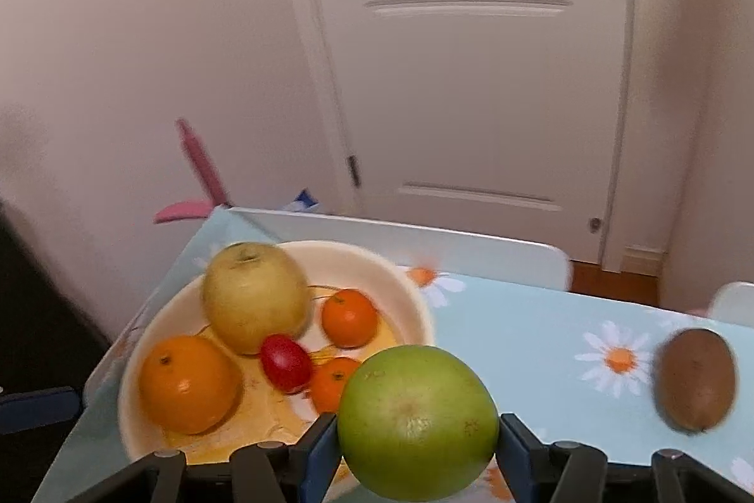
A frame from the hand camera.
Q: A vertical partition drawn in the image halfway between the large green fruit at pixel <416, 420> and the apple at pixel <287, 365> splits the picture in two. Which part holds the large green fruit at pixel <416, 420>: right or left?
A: right
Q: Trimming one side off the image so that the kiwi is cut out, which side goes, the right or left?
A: right
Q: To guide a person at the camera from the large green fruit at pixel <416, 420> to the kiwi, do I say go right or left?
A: right
